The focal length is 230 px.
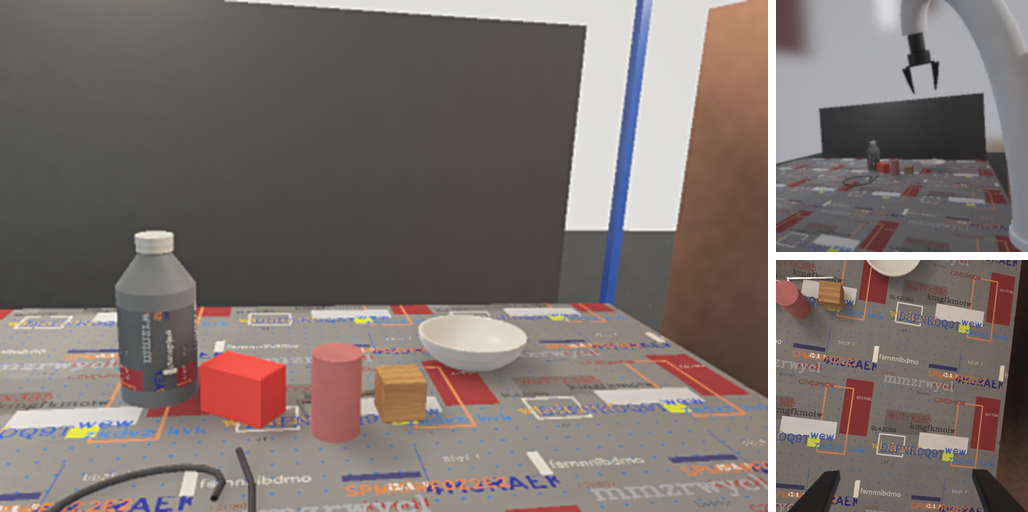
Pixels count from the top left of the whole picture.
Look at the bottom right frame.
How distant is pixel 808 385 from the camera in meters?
0.433

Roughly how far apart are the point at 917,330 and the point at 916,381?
0.325ft

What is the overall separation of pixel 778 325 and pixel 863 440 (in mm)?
261

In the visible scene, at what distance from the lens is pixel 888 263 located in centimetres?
44.6

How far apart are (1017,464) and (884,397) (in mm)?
364

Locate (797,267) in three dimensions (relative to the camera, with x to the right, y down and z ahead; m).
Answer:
(-0.192, -0.218, 0.437)

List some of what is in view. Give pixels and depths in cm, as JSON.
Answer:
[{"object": "hex key", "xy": [809, 278], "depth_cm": 43.4}, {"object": "cylinder", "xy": [791, 299], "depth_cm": 36.9}, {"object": "block", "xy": [831, 295], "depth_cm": 40.4}]

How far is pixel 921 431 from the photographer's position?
1.468 ft

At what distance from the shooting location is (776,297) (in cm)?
36.7

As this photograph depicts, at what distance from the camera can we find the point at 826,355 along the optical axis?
437 mm

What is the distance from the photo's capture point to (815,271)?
1.440ft

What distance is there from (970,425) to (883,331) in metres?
0.250

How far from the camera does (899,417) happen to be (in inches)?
17.50

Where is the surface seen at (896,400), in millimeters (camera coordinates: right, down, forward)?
(-10, 28, 445)

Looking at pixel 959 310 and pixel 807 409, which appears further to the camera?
pixel 959 310

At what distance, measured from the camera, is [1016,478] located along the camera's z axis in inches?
21.33
